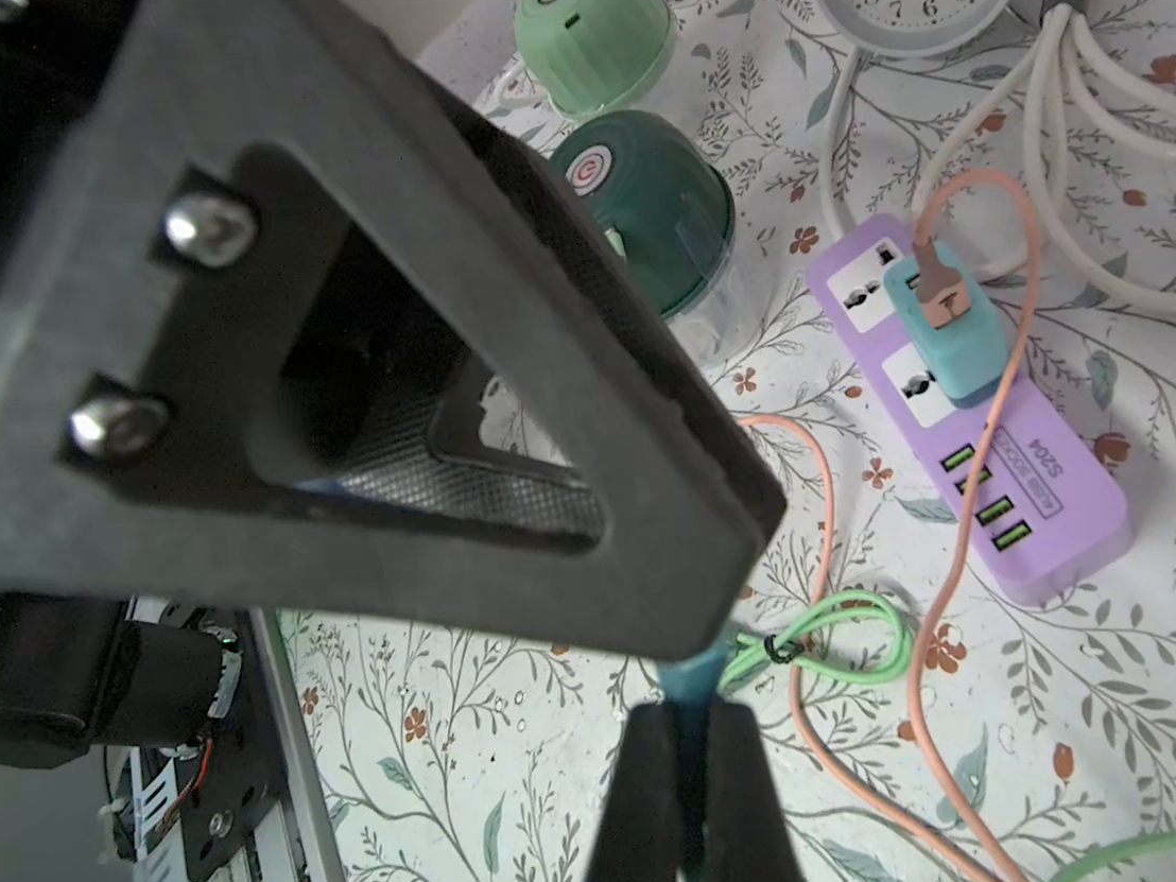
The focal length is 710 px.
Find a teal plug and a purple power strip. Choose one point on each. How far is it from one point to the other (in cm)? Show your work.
Teal plug: pixel (966, 350), depth ≈ 23.5 cm
Purple power strip: pixel (1065, 497), depth ≈ 23.8 cm
Gap across the image ≈ 5.7 cm
Depth gap = 23.8 - 23.5 = 0.3 cm
Straight-line distance = sqrt(gap across the image^2 + depth gap^2) = sqrt(5.7^2 + 0.3^2) = 5.7 cm
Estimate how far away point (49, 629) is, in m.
0.35
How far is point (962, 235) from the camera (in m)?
0.33
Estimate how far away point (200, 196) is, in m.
0.07
